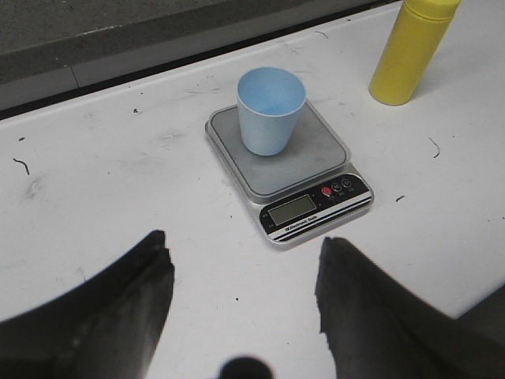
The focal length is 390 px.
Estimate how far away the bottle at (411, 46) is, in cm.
50.6
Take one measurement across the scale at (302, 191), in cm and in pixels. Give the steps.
True size ≈ 14.4 cm
Opposite edges: (239, 190), (337, 135)
Size in the image = √((337 - 239)² + (190 - 135)²) = 112 px
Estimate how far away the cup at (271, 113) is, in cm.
43.9
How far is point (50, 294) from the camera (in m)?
0.39
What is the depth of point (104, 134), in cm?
51.5
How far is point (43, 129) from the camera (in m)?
0.51
